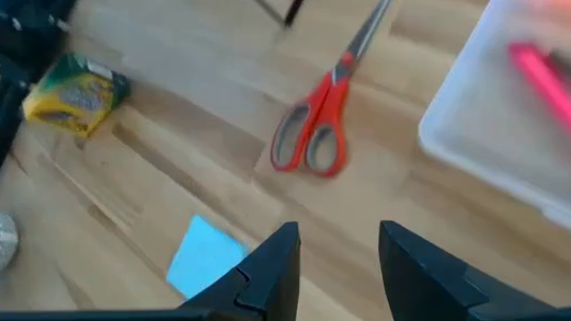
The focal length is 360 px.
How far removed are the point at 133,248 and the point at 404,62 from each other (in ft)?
1.164

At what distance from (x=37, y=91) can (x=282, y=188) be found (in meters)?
0.329

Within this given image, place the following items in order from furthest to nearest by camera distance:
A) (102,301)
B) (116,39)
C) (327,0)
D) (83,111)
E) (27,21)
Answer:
(27,21), (116,39), (83,111), (102,301), (327,0)

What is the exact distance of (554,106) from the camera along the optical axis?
236 millimetres

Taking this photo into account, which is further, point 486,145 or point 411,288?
point 486,145

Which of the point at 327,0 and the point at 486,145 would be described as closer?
the point at 486,145

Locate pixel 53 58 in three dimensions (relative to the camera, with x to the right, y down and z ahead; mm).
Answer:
(-366, -160, 593)

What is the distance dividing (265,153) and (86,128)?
28.5 centimetres

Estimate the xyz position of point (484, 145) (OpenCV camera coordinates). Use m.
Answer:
(0.150, -0.012, 0.256)

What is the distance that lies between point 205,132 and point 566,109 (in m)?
0.327

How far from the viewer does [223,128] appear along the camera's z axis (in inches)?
15.27

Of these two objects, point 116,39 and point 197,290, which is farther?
point 116,39

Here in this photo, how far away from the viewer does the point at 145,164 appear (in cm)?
43.8

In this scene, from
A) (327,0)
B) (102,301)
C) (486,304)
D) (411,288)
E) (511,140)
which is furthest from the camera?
(102,301)

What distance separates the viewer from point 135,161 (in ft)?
1.470

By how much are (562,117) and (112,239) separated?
0.469 metres

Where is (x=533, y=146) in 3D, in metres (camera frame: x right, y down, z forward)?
(0.176, -0.010, 0.240)

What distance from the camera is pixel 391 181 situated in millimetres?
285

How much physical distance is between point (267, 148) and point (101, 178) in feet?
0.832

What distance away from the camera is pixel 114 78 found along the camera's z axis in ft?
1.522

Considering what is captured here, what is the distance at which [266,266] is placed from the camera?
0.074 metres

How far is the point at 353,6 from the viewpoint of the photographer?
337 mm

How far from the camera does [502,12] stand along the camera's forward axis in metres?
0.267
